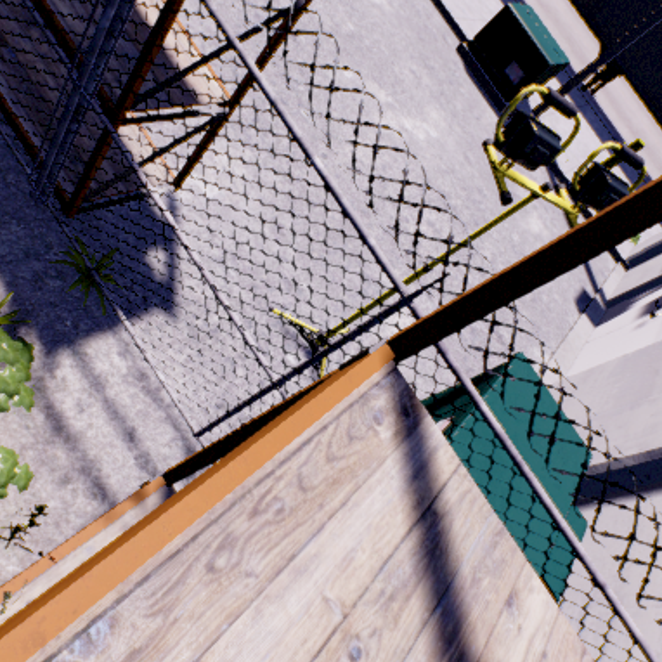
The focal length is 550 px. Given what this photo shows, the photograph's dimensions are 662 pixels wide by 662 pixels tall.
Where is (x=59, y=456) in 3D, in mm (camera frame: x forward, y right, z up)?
(3253, -1637, -756)

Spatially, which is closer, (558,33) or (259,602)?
(259,602)

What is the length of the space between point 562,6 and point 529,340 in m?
17.8

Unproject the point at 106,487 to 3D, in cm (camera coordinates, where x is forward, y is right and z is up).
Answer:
(335, -139, -97)

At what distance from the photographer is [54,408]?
11.0ft

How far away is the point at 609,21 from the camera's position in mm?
13802

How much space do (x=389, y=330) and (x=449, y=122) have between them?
4879 mm

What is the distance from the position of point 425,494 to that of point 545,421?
226 centimetres

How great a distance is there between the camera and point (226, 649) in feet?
4.03

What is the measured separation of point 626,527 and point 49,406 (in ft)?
12.2

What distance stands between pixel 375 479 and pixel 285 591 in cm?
47

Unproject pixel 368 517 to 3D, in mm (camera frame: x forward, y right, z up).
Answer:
(1640, 104, -545)

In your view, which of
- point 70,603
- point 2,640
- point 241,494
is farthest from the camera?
point 241,494

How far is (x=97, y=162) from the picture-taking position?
3518 mm

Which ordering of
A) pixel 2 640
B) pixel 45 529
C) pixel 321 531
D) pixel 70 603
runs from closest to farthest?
pixel 2 640 → pixel 70 603 → pixel 321 531 → pixel 45 529

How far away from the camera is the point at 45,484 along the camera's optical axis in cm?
314

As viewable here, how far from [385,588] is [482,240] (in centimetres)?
697

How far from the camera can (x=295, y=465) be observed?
155cm

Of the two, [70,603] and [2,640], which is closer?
[2,640]

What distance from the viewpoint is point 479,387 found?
3.88 m

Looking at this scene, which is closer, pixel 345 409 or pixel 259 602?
pixel 259 602

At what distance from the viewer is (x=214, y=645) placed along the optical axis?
1215 millimetres

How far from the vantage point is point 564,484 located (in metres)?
3.61
